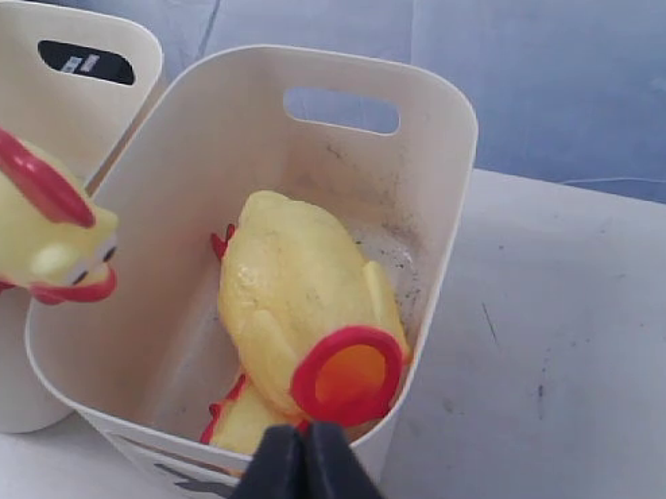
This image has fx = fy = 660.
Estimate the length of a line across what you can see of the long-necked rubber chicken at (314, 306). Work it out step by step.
Physical size: about 8.4 cm
Edges: (227, 327), (391, 288)
Size in the image = sqrt((391 - 227)^2 + (327 - 288)^2) = 169 px
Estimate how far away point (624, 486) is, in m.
0.38
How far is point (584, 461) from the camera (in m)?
0.39
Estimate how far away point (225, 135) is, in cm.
42.5
